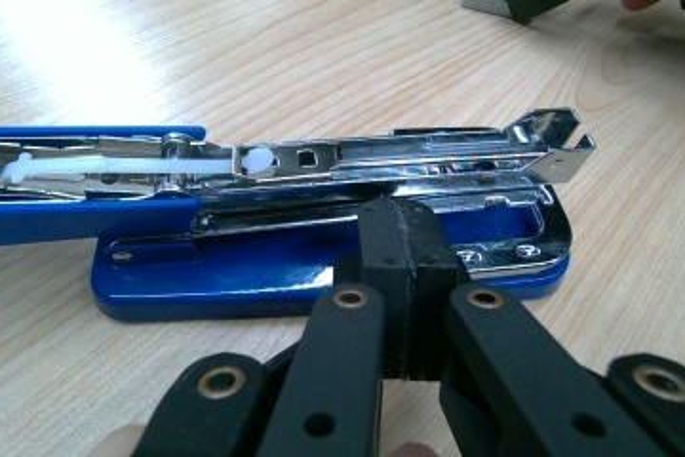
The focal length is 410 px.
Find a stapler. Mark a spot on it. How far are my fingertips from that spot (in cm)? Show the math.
Where the fingertips would meet: pixel (387, 236), depth ≈ 11.2 cm
Stapler: pixel (219, 221), depth ≈ 10.3 cm
Ahead = object depth - fingertip depth = 10.3 - 11.2 = -0.9 cm
Right of the fingertips ≈ -4.2 cm
Down from the fingertips ≈ -0.4 cm
Straight-line distance = √(ahead² + right² + down²) = √((-0.9)² + (-4.2)² + (-0.4)²) = 4.3 cm
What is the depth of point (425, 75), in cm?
18.0
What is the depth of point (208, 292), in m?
0.10
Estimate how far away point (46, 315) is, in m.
0.11
